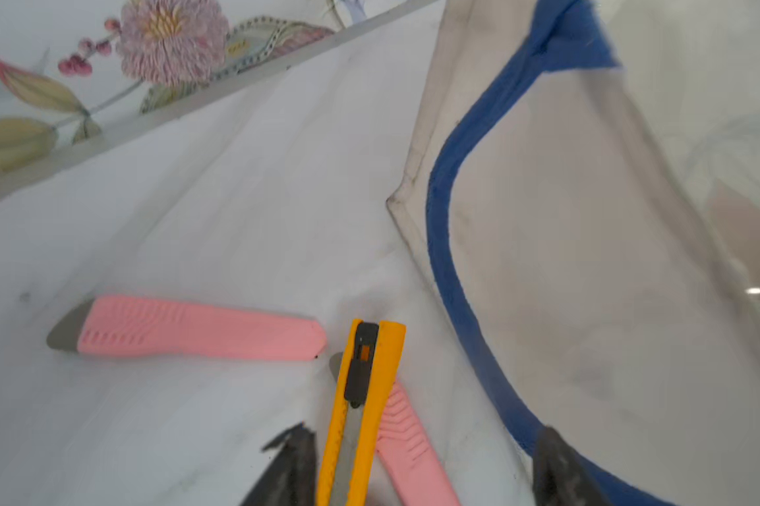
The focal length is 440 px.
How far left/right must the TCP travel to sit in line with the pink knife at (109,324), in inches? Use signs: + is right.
-7.4

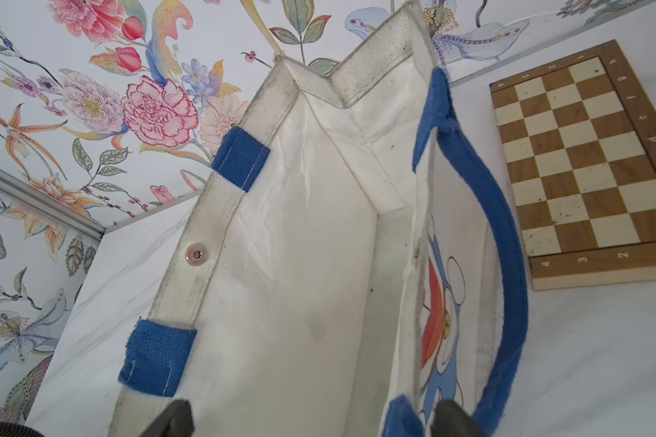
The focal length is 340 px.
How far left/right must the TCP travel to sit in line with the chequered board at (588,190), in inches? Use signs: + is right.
9.7

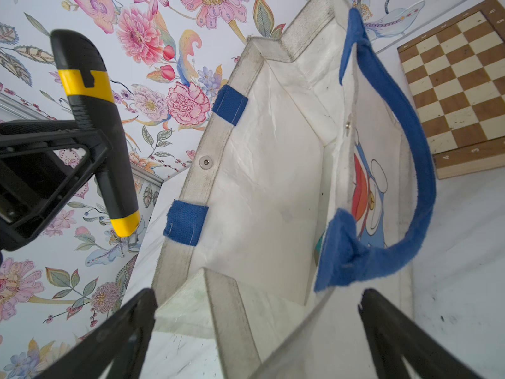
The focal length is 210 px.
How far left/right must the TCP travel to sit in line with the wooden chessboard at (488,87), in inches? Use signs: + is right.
11.0

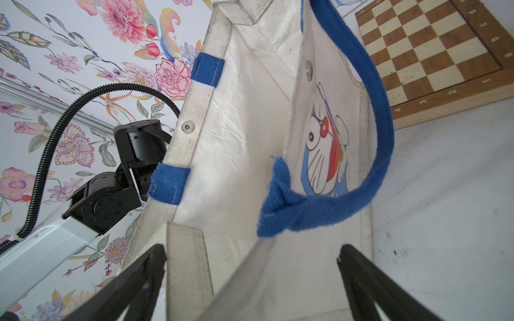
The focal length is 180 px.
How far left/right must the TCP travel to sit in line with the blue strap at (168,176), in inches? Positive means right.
-3.7

